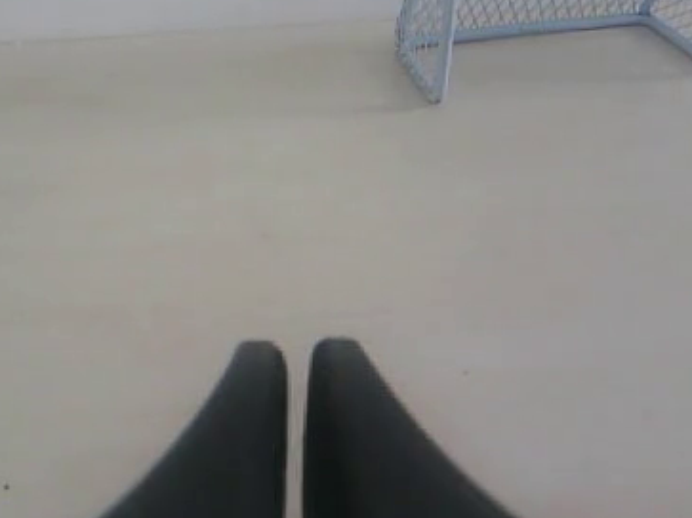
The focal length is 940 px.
am i right that the spot at 620,119 is further from camera than the spot at 570,517
Answer yes or no. yes
When you look at this photo, can you tell me which of the two, the spot at 326,21 or the spot at 351,425, is positioned farther away from the camera that took it? spot at 326,21
Distance of the spot at 405,132 from the lens (centimetres)? No need to be exact. 56
From where this photo was taken, how far away is the spot at 485,153 (centimetres)? No need to be exact. 54
Say the depth of the spot at 530,248. Answer in centimetres. No need to be exact. 46
How long would a straight line from the spot at 530,248 to the spot at 326,21 be (centimetres)? No need to be exact. 32
